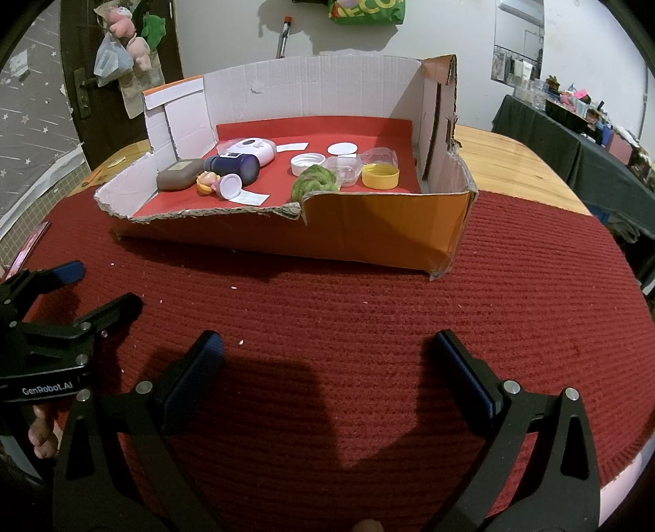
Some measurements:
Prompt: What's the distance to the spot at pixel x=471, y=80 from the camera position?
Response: 76.8 centimetres or so.

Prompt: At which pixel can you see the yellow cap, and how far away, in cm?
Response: x=381, y=176, 18.2 centimetres

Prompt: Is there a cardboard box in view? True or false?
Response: true

